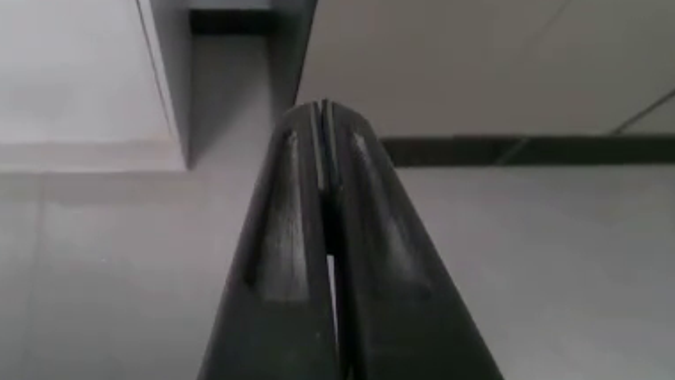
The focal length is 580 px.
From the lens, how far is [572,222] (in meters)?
1.19

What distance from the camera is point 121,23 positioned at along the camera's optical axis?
23.19 inches

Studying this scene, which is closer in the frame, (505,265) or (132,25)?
(132,25)

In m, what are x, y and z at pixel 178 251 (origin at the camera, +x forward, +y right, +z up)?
(1.050, -0.294, -0.112)

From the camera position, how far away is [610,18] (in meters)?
0.73

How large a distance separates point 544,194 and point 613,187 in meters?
0.14

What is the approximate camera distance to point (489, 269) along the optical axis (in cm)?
113.4

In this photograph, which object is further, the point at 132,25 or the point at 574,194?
the point at 574,194

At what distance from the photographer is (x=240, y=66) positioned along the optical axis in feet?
3.81

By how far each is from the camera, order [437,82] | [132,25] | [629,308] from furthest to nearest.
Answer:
[629,308]
[437,82]
[132,25]

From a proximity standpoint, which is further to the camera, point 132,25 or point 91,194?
point 91,194

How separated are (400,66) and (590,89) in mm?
329

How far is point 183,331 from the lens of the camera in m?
1.01

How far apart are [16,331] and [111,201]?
274 mm

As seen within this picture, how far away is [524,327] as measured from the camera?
3.658 feet

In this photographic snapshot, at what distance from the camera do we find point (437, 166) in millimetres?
1159

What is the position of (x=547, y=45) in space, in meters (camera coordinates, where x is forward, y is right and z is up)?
(0.769, 0.270, 0.189)

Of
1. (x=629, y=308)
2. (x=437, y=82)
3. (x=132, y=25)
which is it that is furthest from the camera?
(x=629, y=308)

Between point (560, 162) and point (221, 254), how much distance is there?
0.69m

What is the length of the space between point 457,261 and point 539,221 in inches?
7.46

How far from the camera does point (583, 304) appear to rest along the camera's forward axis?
1.14 meters

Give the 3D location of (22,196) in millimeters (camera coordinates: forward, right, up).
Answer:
(1024, -586, -12)

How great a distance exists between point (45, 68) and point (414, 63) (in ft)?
1.54
